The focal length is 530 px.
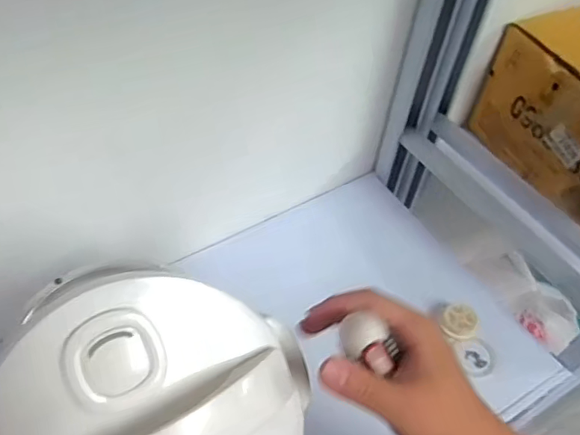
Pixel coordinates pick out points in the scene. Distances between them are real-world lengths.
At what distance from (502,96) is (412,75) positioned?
226mm

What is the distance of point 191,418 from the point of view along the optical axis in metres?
0.305

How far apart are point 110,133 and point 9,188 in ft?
0.539

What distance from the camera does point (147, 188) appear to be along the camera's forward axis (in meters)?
0.821

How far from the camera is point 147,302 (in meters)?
0.336

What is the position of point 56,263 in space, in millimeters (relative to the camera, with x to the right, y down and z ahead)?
(-350, 69, 781)

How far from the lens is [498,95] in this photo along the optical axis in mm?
920

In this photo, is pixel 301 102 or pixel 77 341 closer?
pixel 77 341

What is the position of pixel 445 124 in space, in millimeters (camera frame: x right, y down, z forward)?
(253, -151, 889)

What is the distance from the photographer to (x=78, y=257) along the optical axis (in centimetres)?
79.4

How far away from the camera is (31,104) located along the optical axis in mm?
743

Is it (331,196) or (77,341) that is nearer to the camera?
(77,341)

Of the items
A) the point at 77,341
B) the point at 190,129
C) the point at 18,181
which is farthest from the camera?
the point at 190,129

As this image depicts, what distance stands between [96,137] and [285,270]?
1.173 feet

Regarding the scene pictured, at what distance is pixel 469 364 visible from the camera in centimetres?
72.5

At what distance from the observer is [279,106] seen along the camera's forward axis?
0.828 m

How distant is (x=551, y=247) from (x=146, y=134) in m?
0.595

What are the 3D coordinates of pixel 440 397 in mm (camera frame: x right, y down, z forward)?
(97, 116, 352)

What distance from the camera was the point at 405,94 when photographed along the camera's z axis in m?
0.796

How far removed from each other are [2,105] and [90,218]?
0.199 meters

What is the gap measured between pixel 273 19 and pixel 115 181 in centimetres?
33.8

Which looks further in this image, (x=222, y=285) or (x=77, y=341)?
(x=222, y=285)

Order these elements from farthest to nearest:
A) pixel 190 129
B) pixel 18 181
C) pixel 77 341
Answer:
1. pixel 190 129
2. pixel 18 181
3. pixel 77 341
